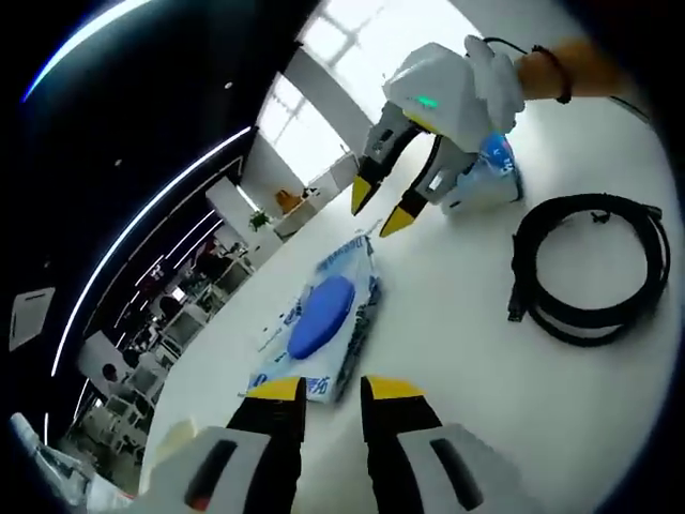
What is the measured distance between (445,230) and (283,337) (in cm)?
21.8

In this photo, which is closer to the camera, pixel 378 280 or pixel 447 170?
pixel 447 170

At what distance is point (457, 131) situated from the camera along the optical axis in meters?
0.096

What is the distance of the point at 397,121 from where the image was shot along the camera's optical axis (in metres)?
0.160

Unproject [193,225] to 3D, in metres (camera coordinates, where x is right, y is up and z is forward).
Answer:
(-3.784, 1.220, 4.922)

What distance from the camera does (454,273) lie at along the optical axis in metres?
0.169

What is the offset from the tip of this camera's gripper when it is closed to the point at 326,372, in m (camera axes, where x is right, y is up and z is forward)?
(-0.007, -0.023, 0.033)

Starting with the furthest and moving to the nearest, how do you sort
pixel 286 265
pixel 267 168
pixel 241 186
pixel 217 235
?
pixel 241 186 > pixel 217 235 > pixel 267 168 > pixel 286 265

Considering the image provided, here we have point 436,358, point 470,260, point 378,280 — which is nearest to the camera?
point 436,358

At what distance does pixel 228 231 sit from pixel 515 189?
6117 millimetres

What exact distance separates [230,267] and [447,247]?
8.020ft

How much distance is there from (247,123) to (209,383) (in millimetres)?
4888

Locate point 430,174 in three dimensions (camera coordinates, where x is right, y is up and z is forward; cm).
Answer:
(8.1, 8.7, 17.6)

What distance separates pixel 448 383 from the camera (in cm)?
10.5

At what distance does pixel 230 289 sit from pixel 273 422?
2595 mm

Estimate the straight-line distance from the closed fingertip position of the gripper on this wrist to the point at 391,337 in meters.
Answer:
0.058

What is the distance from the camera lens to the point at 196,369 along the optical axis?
0.437 meters

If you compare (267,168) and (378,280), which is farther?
(267,168)

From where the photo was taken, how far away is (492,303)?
123 mm

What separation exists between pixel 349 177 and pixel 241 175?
184.27 inches

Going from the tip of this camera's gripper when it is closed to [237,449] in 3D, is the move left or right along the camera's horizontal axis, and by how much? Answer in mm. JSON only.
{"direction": "left", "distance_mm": 27}

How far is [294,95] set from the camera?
8.787 ft

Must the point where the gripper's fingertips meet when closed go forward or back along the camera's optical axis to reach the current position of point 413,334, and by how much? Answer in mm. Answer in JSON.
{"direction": "forward", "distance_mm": 28}

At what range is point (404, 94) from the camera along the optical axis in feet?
0.313

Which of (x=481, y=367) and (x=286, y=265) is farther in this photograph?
(x=286, y=265)

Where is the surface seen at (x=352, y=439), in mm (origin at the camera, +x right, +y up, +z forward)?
(8, -103, 113)

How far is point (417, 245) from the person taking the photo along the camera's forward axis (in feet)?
0.786
